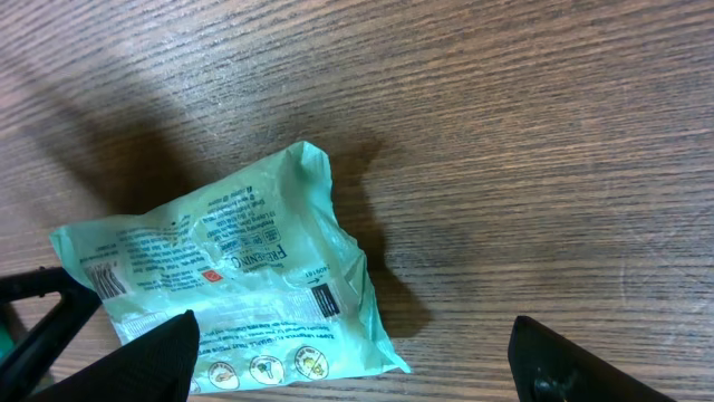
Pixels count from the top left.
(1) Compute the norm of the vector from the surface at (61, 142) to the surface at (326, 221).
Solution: ~13.1 cm
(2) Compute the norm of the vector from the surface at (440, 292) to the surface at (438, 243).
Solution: ~1.7 cm
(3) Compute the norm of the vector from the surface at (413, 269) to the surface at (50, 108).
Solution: ~16.2 cm
